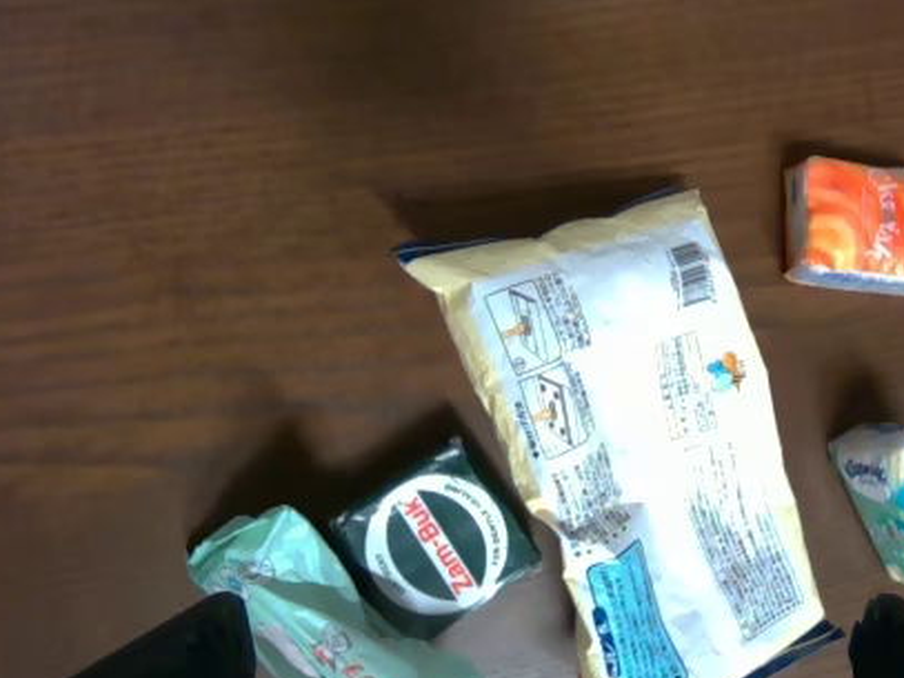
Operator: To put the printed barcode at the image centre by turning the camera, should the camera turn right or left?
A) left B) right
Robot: B
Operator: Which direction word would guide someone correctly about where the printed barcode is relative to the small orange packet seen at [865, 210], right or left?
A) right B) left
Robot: B
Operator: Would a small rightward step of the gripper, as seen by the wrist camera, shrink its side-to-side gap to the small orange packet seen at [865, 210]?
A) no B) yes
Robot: B
